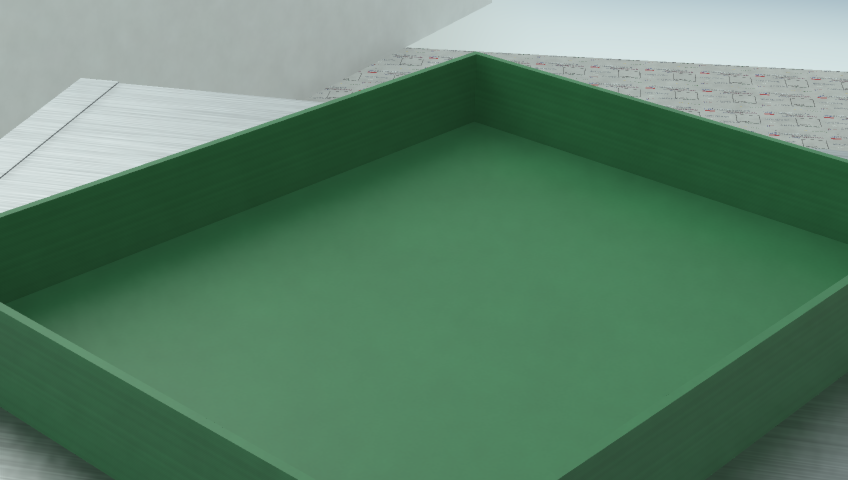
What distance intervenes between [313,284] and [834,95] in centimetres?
458.9

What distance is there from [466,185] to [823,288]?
118mm

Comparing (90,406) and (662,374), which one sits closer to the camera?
(90,406)

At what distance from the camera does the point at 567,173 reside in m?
0.49

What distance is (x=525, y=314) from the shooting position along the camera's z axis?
0.40m

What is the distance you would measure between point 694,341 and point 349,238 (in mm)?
108

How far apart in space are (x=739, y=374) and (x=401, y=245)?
131mm

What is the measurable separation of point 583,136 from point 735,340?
0.13m

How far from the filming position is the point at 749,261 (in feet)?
1.41

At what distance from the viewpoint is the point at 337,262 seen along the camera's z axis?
425 mm

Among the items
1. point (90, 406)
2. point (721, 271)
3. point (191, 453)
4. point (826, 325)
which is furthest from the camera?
point (721, 271)

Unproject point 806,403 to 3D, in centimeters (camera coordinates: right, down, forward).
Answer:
(9.3, 4.0, 36.6)

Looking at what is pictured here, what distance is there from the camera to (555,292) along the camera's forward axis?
41.1 cm

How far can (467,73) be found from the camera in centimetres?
51.7

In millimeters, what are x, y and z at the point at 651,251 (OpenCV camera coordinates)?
(66, 3, 435)

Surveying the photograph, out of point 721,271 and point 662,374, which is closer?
point 662,374

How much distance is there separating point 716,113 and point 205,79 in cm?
155.8

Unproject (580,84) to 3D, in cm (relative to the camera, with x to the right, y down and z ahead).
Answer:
(5.1, -5.1, 49.1)

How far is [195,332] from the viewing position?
38.7 cm

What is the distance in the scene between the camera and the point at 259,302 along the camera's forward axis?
0.40 m

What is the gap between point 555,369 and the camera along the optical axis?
0.37m

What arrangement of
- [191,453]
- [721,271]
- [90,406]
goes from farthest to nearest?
[721,271] > [90,406] > [191,453]
